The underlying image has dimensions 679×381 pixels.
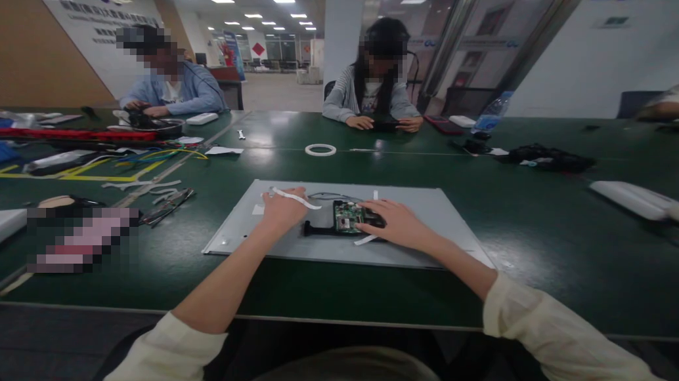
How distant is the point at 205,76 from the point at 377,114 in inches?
40.17

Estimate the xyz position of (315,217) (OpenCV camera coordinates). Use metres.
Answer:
(-0.047, 0.069, 0.386)

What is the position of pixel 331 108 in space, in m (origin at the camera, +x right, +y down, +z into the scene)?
(-0.048, -0.546, 1.047)

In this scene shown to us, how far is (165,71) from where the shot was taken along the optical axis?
0.996m

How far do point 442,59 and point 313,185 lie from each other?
11.070 feet

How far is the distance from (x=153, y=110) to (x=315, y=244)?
4.367 ft

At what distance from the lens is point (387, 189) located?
50.2 centimetres

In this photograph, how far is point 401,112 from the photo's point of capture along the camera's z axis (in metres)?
1.101

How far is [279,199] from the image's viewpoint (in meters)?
0.347

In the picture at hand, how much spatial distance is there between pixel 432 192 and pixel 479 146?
1.374 feet

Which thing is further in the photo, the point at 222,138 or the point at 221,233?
the point at 222,138

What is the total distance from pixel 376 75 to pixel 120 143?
1.168m

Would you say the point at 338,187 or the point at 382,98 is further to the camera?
the point at 382,98

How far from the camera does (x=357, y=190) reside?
0.494m

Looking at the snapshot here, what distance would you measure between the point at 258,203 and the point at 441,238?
34.6cm

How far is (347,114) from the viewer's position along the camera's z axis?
98.2 centimetres

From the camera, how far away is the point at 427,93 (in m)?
3.036

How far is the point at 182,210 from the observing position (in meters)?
0.397

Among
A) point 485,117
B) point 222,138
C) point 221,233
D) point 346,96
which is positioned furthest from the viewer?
point 346,96

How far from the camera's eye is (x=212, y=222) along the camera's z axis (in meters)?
0.376

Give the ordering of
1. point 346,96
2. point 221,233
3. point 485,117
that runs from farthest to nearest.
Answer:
point 346,96, point 485,117, point 221,233

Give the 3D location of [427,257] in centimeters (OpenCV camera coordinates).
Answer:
(13.4, 13.8, 32.6)
